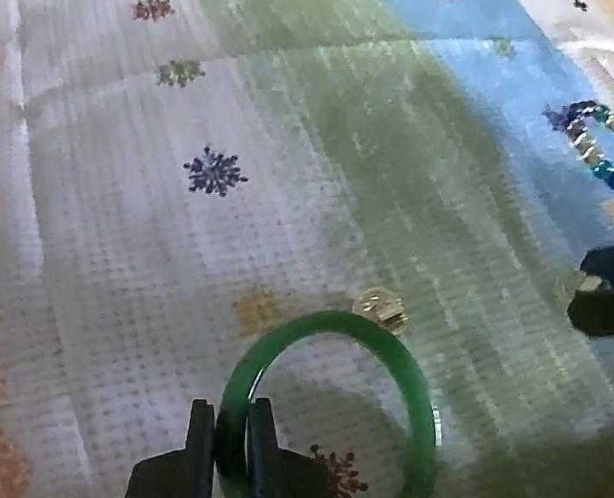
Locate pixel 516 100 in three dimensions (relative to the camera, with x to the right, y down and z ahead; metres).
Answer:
(0.115, -0.081, 0.259)

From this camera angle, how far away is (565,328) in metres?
0.195

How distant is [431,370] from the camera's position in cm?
17.4

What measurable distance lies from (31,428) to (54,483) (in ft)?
0.061

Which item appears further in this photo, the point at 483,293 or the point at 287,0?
the point at 287,0

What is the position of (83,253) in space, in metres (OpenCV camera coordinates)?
(-0.076, 0.001, 0.168)

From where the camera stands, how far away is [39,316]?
0.500ft

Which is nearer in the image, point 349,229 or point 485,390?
point 485,390

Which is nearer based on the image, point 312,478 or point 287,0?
point 312,478

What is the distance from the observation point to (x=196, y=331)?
0.163 metres

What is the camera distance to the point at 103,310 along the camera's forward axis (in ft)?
0.521

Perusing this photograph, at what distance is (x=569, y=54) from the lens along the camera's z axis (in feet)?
0.990

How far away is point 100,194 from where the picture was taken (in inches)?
7.13

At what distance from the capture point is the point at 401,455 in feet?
0.510

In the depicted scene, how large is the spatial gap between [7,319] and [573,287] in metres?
0.222

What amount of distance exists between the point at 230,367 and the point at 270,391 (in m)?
0.014

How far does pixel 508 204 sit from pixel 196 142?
0.445 feet

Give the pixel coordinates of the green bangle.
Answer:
[420,410]
